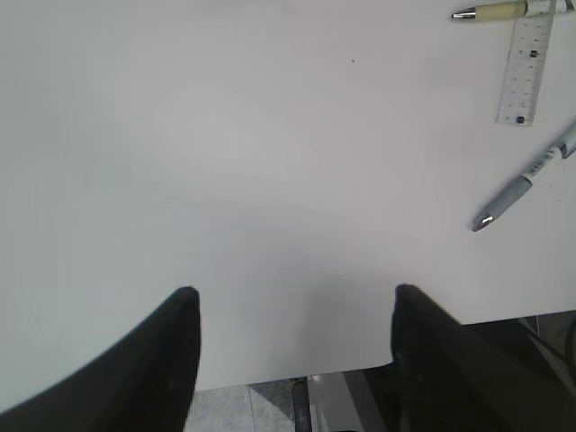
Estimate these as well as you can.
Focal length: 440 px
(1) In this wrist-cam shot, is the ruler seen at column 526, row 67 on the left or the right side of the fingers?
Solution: Pretty sure it's right.
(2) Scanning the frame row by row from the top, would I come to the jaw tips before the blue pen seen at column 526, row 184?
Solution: No.
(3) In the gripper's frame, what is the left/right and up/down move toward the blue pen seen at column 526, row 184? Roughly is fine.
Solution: It's 180mm to the right and 39mm down.
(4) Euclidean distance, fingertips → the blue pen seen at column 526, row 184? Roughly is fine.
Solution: It measures 292mm.
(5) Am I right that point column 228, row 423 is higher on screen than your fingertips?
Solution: No.
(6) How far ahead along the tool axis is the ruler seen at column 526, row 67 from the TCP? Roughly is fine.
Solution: 263mm from the fingertips.
